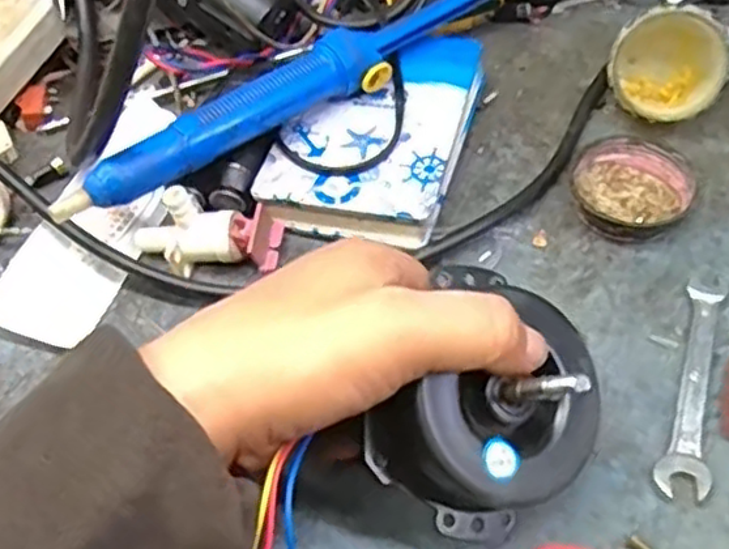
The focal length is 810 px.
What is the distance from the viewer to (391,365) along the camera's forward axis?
26.0 centimetres

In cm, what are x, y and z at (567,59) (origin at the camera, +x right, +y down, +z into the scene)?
(12.9, -13.7, 51.7)

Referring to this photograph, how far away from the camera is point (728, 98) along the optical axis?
0.491 metres

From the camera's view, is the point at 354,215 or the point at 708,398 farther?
the point at 354,215

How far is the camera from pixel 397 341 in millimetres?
258

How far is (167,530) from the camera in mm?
236

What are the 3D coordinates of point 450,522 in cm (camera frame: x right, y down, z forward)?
(3.2, 9.2, 30.3)

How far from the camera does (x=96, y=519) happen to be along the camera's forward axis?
0.736 feet

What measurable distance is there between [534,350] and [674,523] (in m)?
0.107

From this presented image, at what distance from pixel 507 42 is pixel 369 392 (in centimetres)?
33.9

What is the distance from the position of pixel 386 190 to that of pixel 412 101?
0.228ft

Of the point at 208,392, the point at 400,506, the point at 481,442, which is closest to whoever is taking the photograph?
the point at 208,392

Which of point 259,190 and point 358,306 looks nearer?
point 358,306

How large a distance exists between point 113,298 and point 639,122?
1.021 ft

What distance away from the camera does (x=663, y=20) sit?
0.456 metres

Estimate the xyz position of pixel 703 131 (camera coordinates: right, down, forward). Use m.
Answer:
(0.195, -0.082, 0.472)

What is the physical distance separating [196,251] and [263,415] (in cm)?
17.3

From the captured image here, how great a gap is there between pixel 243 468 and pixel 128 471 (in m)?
0.058

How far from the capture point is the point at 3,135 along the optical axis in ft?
1.646

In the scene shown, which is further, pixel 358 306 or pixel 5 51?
pixel 5 51

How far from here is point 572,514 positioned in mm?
336

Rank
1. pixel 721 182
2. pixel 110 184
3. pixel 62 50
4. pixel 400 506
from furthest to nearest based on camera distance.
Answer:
1. pixel 62 50
2. pixel 721 182
3. pixel 110 184
4. pixel 400 506

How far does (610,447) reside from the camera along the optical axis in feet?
1.162
